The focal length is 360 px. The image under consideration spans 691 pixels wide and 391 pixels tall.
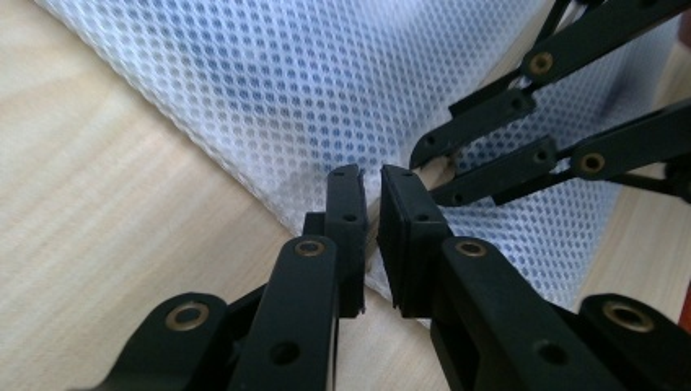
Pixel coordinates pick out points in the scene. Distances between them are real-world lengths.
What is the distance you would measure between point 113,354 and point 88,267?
2.5 centimetres

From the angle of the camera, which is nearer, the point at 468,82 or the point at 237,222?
the point at 237,222

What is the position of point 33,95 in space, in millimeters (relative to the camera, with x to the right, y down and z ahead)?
(-93, -30, 105)

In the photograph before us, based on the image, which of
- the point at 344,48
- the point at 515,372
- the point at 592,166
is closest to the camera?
the point at 515,372

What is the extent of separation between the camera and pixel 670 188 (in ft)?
0.290

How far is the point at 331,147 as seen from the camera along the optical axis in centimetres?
11.5

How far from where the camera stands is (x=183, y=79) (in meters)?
0.112

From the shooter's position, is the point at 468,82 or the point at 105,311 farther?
the point at 468,82

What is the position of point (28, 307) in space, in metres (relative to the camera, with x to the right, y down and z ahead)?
(-0.083, 0.029, 0.092)

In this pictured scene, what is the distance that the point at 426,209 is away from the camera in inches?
2.79

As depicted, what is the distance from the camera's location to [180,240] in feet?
0.353

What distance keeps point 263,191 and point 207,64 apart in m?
0.045

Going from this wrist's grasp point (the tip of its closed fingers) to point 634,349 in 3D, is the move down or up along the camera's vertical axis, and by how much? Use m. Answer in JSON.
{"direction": "down", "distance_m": 0.017}

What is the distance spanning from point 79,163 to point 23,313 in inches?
1.67

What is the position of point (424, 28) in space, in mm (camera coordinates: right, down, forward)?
(32, -68, 143)

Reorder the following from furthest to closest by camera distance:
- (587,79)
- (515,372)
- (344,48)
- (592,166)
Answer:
(587,79)
(344,48)
(592,166)
(515,372)

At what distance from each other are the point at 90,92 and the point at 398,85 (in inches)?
4.04

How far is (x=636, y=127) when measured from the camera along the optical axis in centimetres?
8.9

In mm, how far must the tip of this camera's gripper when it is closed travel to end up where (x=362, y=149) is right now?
19

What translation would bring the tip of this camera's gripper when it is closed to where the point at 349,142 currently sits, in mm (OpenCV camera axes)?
(-9, -20, 5)

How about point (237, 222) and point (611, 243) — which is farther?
point (611, 243)

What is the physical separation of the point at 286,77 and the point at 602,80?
0.144m

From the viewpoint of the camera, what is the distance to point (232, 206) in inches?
4.52

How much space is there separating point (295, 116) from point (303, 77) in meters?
0.014

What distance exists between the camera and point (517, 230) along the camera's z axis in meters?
0.131

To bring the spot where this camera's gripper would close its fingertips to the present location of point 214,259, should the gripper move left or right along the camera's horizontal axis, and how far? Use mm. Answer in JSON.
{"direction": "left", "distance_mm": 50}

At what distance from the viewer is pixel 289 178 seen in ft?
0.377
